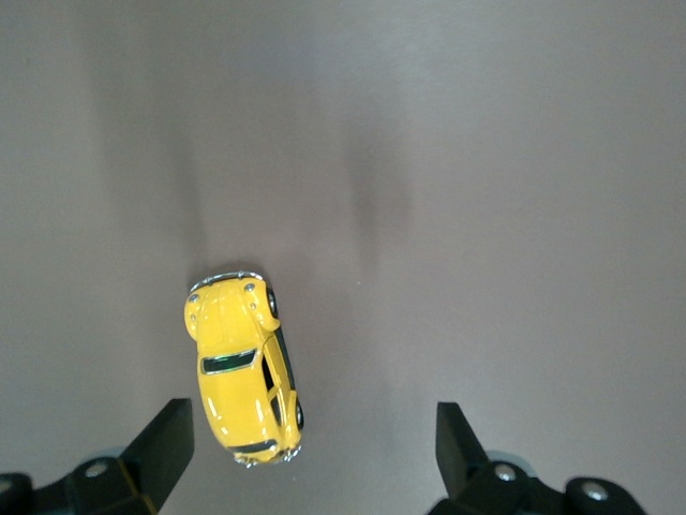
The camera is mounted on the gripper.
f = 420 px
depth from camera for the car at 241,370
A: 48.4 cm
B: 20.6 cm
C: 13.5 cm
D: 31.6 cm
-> B
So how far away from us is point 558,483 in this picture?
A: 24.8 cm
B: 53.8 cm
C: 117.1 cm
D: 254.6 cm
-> A
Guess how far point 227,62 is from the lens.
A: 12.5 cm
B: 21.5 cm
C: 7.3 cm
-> B
